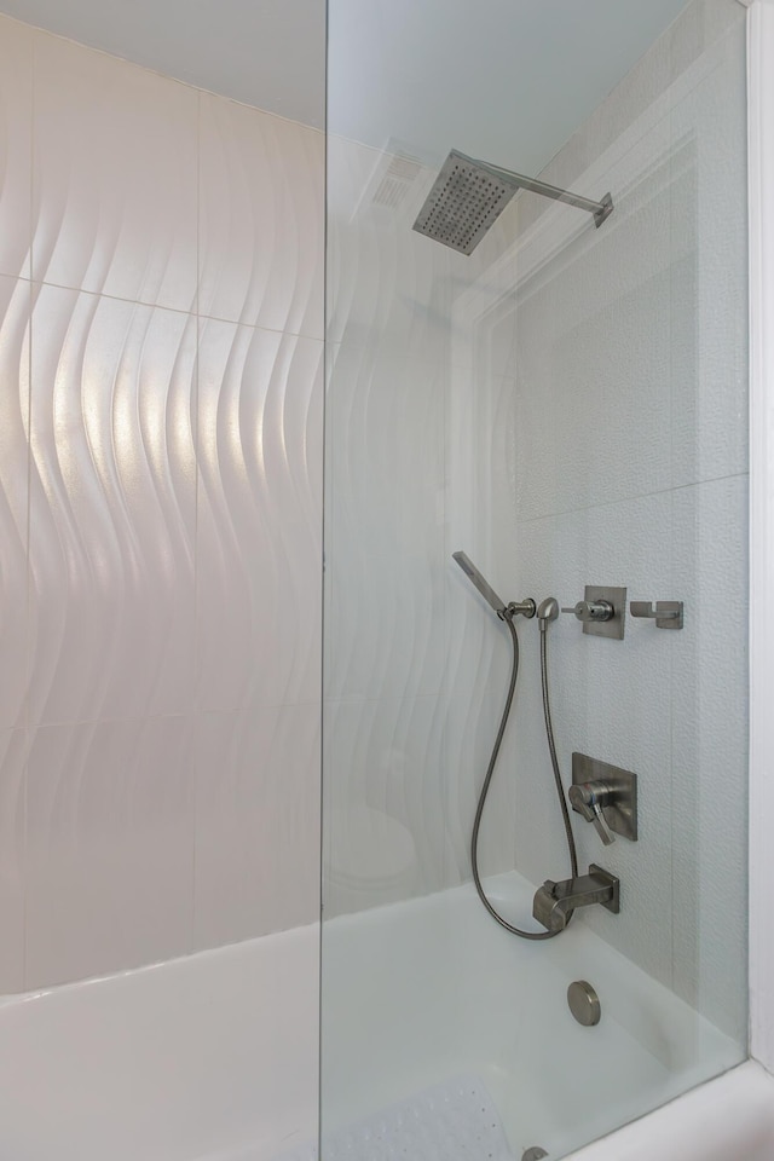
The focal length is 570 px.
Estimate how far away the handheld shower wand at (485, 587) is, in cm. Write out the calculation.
Endpoints: (452, 555), (535, 612)
Physical size ~ 16.3 cm
Apparent size = sqrt((535 - 452)**2 + (612 - 555)**2) = 101 px
Distance from the camera = focal length * physical size / apparent size = 570 * 16.3 / 101 = 92.0 cm
